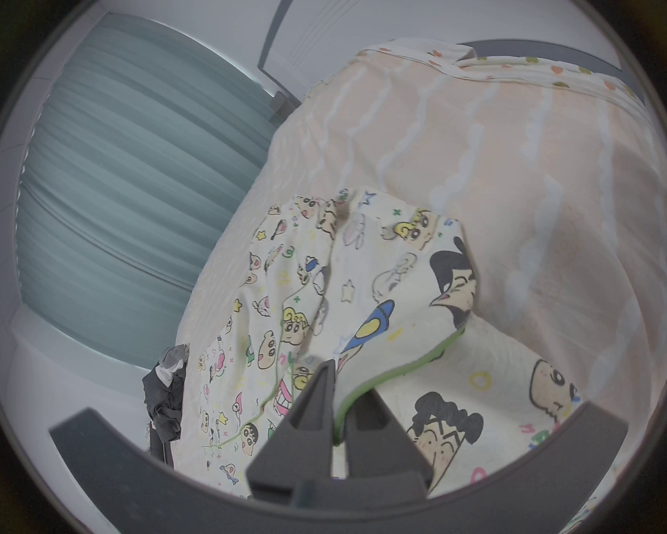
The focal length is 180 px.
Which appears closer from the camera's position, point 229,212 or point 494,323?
point 494,323

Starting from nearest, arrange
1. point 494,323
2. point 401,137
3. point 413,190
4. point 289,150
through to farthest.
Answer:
point 494,323 → point 413,190 → point 401,137 → point 289,150

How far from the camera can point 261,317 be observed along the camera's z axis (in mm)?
255

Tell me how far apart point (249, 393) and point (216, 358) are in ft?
0.707

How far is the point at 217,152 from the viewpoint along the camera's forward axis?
1.053 m

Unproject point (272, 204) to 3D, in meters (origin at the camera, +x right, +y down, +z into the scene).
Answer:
(-0.158, -0.164, 0.448)

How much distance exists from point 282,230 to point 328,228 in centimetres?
13.2

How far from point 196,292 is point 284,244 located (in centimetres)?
107.0

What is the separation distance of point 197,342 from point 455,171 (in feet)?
2.712

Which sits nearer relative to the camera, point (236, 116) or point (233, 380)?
point (233, 380)

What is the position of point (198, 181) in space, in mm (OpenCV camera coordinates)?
(-1009, -644, 1084)

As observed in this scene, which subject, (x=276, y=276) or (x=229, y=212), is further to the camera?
(x=229, y=212)

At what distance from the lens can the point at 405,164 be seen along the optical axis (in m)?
0.160

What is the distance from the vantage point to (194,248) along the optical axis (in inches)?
51.14

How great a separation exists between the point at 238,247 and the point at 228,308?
0.785ft

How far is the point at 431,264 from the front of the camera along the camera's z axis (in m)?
0.102

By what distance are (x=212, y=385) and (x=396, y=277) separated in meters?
0.443

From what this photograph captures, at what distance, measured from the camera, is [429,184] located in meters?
0.138

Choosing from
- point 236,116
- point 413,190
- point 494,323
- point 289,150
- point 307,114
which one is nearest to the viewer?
point 494,323

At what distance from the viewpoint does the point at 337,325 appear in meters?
0.165

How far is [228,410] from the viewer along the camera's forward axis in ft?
0.689

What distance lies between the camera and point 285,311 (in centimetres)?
20.7

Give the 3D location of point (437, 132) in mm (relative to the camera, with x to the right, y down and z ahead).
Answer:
(109, -139, 143)
